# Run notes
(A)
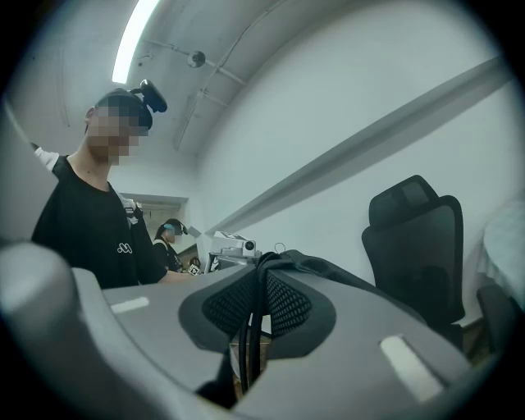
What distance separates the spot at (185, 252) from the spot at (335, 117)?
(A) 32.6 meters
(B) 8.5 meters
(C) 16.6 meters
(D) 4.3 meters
D
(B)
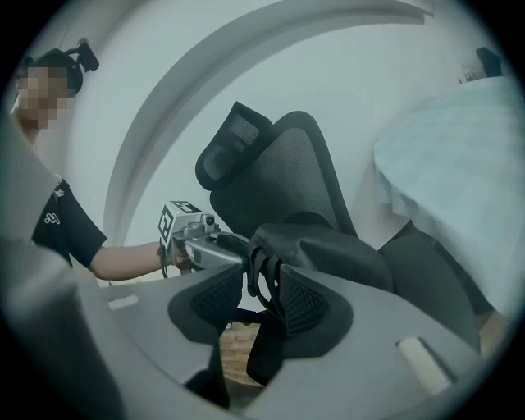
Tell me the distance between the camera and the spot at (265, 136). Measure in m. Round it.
0.3 meters
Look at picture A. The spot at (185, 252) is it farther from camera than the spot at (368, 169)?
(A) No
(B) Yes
B
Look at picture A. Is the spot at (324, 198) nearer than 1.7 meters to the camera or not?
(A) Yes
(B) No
A
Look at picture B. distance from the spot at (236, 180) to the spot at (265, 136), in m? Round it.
0.2 meters
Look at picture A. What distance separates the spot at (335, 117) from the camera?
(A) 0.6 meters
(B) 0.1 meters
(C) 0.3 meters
A
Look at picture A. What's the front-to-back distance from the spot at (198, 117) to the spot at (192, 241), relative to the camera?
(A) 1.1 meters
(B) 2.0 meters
A
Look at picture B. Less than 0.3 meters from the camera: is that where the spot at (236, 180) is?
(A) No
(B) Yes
A
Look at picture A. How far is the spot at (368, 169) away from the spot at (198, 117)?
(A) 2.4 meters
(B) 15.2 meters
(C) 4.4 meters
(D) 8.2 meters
A
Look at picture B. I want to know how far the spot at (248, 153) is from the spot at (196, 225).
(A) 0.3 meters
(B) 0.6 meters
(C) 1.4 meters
A
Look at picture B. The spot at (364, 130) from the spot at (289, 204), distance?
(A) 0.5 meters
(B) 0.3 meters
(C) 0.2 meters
A
